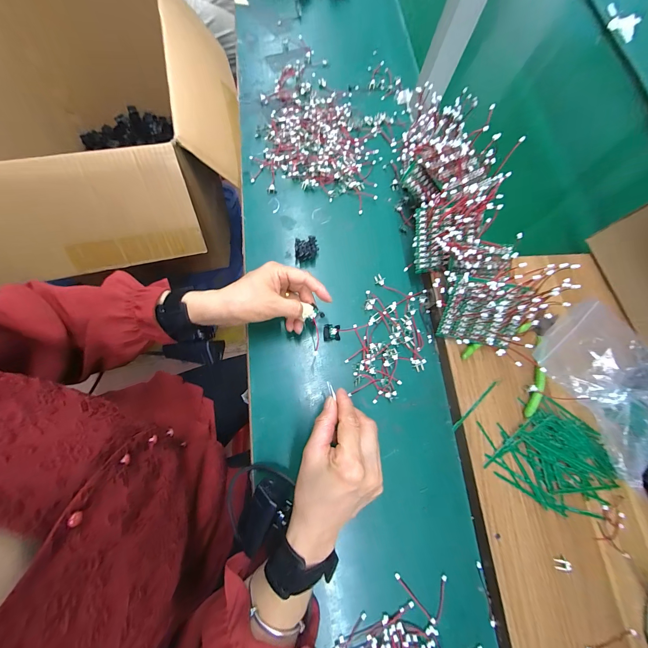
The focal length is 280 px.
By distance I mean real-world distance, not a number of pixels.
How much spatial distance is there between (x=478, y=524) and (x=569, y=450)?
0.456ft

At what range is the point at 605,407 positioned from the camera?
1.136 ft

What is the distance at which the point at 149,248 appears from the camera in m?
0.497

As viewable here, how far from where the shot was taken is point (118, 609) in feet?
0.635

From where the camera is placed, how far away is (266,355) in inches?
14.75

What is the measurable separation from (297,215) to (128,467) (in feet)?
1.219

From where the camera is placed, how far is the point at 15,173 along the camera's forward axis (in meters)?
0.405

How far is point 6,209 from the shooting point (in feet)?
1.422

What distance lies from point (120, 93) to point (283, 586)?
3.727 ft

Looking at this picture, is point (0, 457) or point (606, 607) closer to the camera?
point (0, 457)

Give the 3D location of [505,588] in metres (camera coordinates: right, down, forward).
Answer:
(0.188, 0.274, 0.291)

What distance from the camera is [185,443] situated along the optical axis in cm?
42.9

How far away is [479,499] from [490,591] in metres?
0.095

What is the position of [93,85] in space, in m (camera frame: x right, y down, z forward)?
(-0.613, -0.632, 0.746)

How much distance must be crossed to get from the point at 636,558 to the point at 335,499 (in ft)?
1.193

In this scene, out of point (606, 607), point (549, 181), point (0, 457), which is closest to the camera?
point (0, 457)

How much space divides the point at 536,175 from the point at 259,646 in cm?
116.3

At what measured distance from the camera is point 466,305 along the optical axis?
335 mm

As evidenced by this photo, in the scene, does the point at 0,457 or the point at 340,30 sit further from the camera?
the point at 340,30

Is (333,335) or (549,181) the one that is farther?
(549,181)

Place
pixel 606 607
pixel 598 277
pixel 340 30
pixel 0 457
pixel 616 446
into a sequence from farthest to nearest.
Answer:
pixel 340 30 → pixel 598 277 → pixel 616 446 → pixel 606 607 → pixel 0 457

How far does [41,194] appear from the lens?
0.433 meters

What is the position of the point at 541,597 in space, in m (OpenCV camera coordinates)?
(0.228, 0.287, 0.295)
